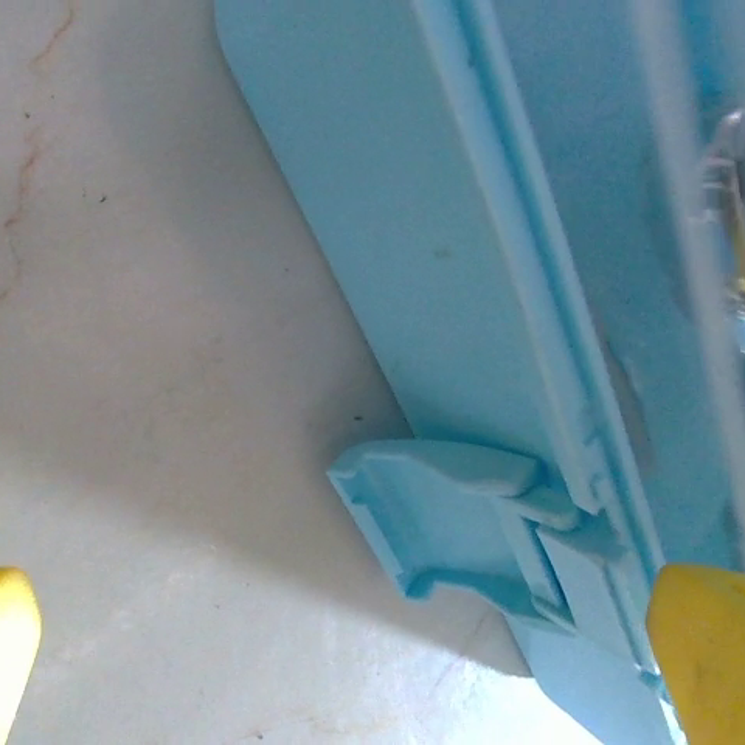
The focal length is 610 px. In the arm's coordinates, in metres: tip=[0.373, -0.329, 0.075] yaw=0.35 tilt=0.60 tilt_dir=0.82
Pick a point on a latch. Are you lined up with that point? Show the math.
Latch: at (447, 520)
Going straight down, the gripper lands at: (217, 489)
Gap right in the picture ≈ 0.047 m
Gap up in the picture ≈ -0.010 m
Picture right, in the arm's axes = (cos(yaw), sin(yaw)) = (cos(0.35), sin(0.35)) = (0.939, 0.343)
Picture up, in the arm's axes = (-sin(yaw), cos(yaw)) = (-0.343, 0.939)
Move = gap right × picture right + gap up × picture up = 0.047 × (0.939, 0.343) + (-0.010) × (-0.343, 0.939) = (0.048, 0.007) m
New position = tip + move = (0.373, -0.329) + (0.048, 0.007) = (0.421, -0.322) m
Distance to move = √(0.048² + 0.007²) = 0.049 m
Lined up (within 0.02 m)? 0.049 ≥ 0.02, so no
